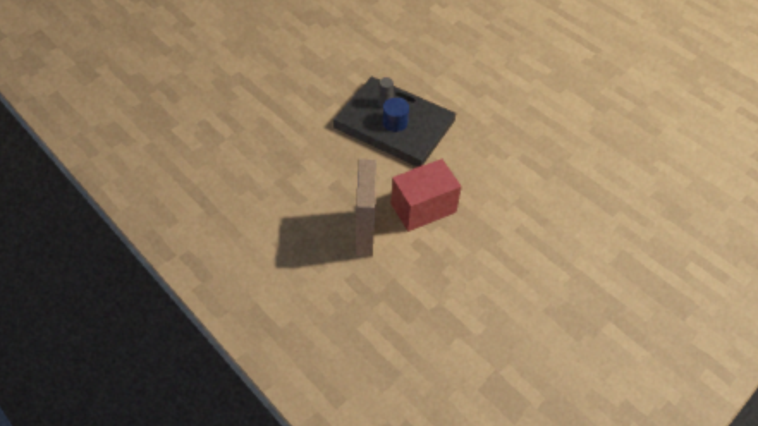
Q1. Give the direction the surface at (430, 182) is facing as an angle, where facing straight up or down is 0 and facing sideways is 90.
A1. 0°.

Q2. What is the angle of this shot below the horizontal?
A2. 55°.

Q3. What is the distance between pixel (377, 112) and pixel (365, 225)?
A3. 0.18 m.

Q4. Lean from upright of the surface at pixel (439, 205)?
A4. 1°.

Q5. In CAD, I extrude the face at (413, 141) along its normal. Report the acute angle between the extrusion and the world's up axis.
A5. 0°.

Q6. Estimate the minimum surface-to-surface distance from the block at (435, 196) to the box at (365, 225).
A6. 0.02 m.

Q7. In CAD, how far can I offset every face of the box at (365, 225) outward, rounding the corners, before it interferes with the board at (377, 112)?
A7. 0.07 m.

